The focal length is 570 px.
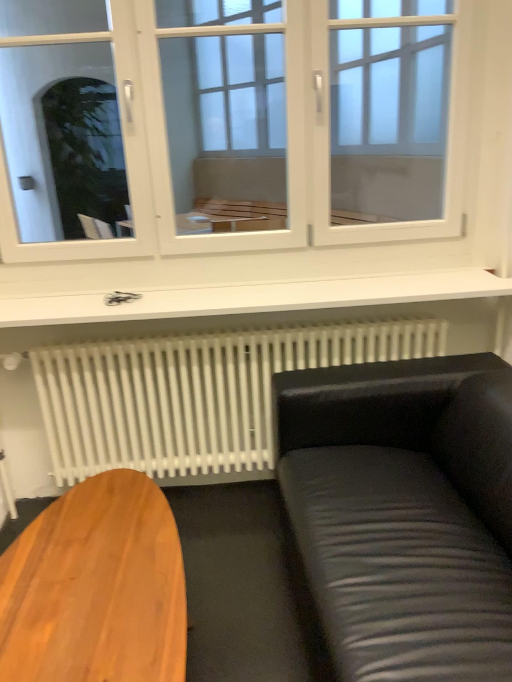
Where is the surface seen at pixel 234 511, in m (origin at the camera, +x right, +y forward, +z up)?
(-0.08, 2.36, -0.74)

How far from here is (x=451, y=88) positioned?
7.59 feet

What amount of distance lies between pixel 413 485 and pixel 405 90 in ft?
8.47

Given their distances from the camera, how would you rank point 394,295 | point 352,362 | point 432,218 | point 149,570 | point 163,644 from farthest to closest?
point 432,218, point 352,362, point 394,295, point 149,570, point 163,644

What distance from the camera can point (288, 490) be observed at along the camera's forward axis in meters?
1.81

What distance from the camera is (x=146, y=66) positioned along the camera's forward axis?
2.06m

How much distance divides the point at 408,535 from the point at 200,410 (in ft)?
3.33

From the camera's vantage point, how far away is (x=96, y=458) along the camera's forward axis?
2.31 meters

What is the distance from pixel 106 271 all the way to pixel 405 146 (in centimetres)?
208

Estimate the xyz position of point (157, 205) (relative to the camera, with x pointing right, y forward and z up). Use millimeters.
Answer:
(-378, 2205, 498)

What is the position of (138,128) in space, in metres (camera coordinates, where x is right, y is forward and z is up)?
(-0.43, 2.11, 0.76)

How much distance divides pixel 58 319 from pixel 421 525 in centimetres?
139

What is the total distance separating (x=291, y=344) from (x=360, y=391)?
15.2 inches

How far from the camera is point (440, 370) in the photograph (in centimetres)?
206

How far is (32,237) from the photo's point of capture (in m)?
2.30

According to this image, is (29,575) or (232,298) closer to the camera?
(29,575)

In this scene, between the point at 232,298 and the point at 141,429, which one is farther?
the point at 141,429

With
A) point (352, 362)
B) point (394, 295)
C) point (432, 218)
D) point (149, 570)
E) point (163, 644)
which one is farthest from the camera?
point (432, 218)

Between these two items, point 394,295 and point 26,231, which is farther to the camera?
point 26,231

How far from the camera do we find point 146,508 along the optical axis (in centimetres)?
173

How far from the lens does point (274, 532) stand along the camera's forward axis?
2.22 m

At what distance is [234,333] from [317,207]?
59cm

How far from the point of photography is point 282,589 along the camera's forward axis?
1.94 m
